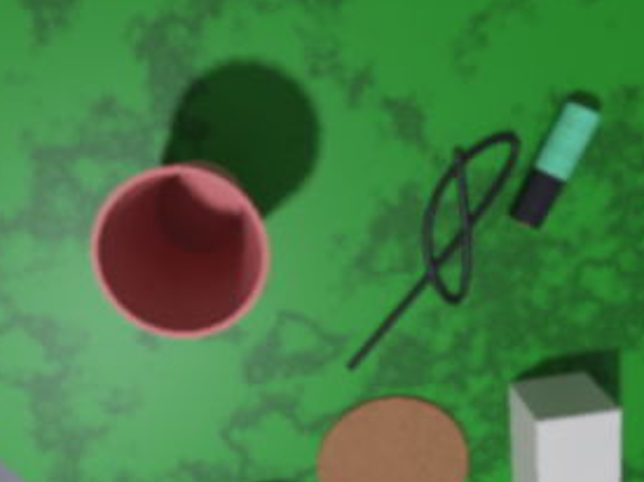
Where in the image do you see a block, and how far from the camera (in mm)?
(570, 459), 441 mm

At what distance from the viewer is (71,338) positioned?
46.0 cm

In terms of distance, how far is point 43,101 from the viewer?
427 mm

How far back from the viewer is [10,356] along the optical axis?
18.12 inches

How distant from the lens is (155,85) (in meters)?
0.429

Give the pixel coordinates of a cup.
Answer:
(181,251)

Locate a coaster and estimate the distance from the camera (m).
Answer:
[392, 462], 0.492 m

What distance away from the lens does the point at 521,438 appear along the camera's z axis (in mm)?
472

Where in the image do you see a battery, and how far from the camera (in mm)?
(553, 164), 435 mm

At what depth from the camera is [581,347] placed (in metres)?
0.485
